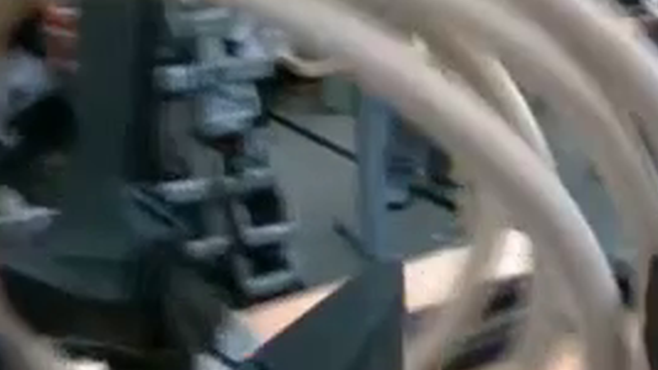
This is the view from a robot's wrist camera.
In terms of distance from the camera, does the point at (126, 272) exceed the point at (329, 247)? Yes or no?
No
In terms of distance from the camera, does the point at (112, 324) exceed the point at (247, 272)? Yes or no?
No
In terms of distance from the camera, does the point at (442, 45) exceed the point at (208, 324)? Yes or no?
No
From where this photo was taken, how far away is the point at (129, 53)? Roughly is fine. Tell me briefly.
Somewhere near 17 inches.
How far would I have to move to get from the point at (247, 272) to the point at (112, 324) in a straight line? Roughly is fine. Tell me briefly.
Approximately 65 inches.
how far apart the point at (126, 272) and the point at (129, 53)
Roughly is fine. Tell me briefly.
It's about 5 inches.
